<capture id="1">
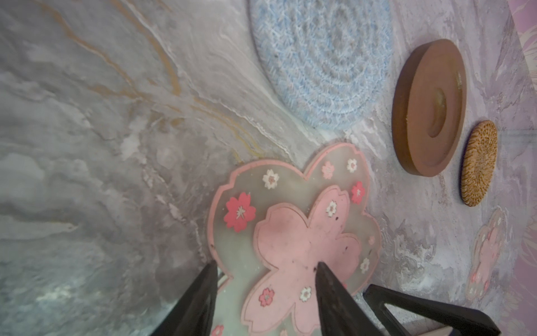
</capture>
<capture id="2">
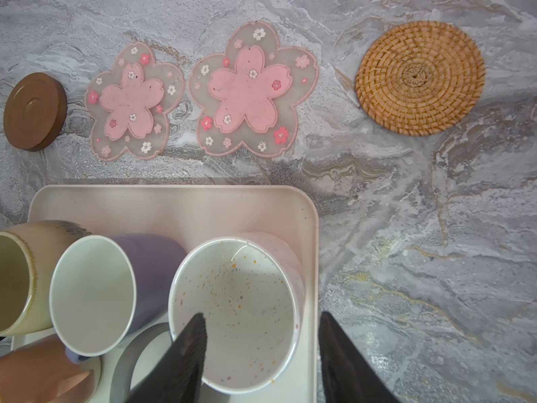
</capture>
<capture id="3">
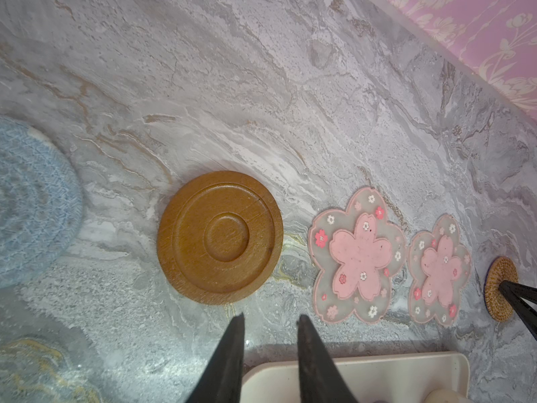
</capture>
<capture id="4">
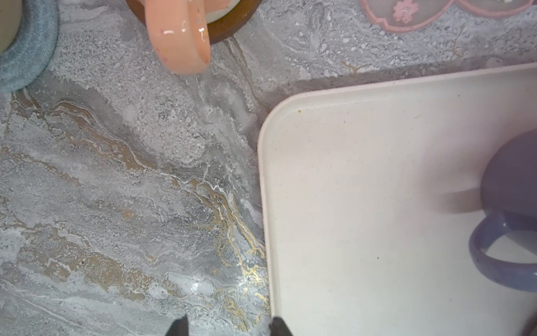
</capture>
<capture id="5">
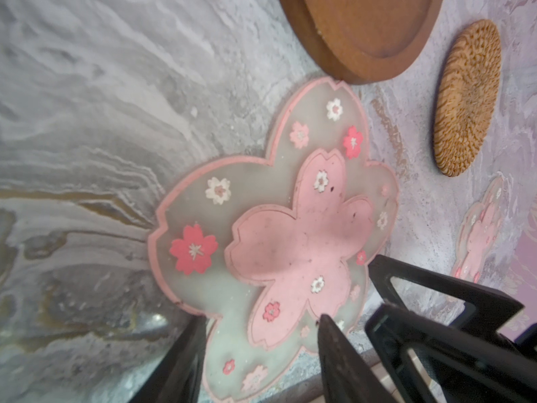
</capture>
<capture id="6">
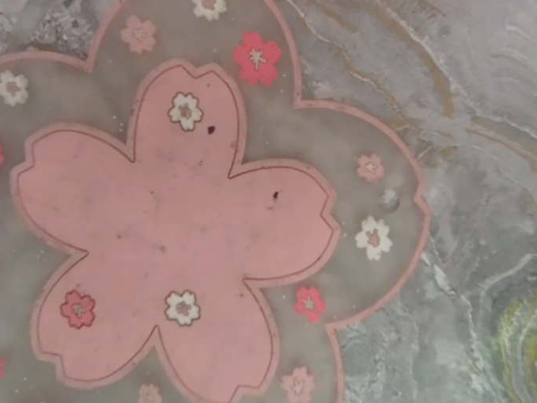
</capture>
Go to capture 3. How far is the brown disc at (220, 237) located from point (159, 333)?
In the real scene, the brown disc at (220, 237) and point (159, 333) are separated by 87mm, point to point.
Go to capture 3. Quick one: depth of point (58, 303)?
Point (58, 303) is at a depth of 163mm.
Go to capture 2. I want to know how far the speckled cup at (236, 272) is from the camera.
By my estimate, the speckled cup at (236, 272) is 236mm from the camera.
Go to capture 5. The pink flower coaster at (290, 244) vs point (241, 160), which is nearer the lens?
Between point (241, 160) and the pink flower coaster at (290, 244), the nearer to the camera turns out to be point (241, 160).
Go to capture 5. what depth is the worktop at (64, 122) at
The camera is separated from the worktop at (64, 122) by 58mm.
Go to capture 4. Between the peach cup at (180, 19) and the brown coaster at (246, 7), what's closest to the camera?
Of the two, the peach cup at (180, 19) and the brown coaster at (246, 7), the one nearest the camera is the peach cup.
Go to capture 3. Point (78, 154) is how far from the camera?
Relative to the camera, point (78, 154) sits at a depth of 166mm.
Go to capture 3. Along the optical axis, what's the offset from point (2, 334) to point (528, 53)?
Compared with point (2, 334), point (528, 53) is farther from the lens by 186mm.
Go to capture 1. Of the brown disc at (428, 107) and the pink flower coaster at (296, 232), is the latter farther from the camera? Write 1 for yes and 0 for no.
0
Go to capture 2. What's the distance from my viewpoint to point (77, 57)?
Point (77, 57) is at a depth of 320mm.
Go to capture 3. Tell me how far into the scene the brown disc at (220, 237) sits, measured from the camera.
The picture puts the brown disc at (220, 237) at a depth of 202mm.
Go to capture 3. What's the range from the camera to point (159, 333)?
The distance between the camera and point (159, 333) comes out to 190mm.
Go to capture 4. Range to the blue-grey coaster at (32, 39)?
From the lens, the blue-grey coaster at (32, 39) is about 181mm away.
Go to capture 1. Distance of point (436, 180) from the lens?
In camera coordinates, point (436, 180) has a depth of 206mm.
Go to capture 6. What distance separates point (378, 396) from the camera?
Seen from the camera, point (378, 396) lies at a depth of 172mm.
